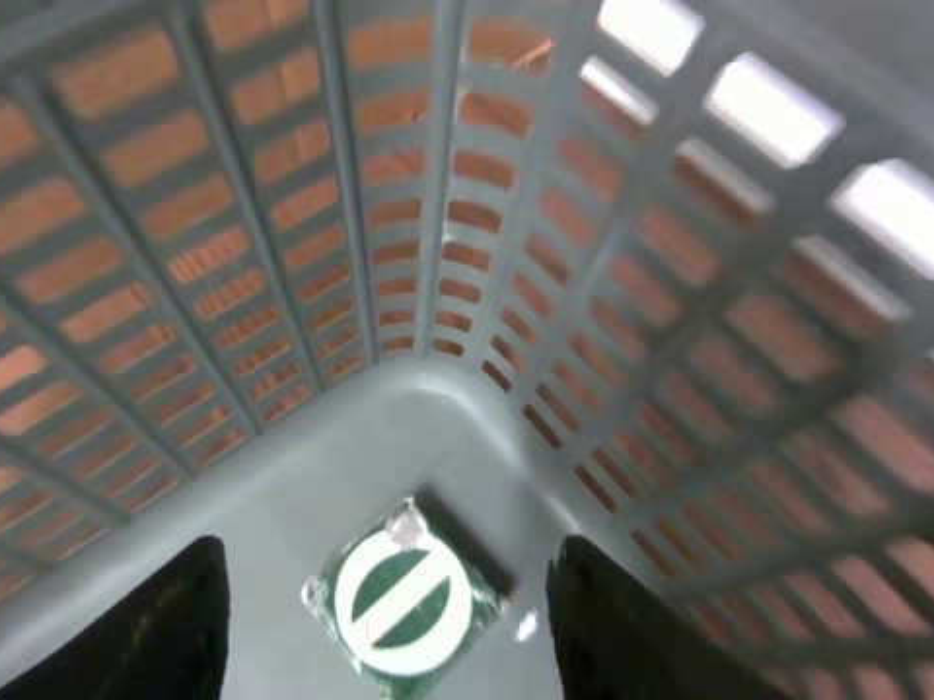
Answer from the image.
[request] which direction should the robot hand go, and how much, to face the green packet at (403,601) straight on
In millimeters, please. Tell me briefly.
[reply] Translate 8mm right and 139mm down.
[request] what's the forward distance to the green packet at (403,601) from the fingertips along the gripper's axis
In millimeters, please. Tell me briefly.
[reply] Close to 121mm.
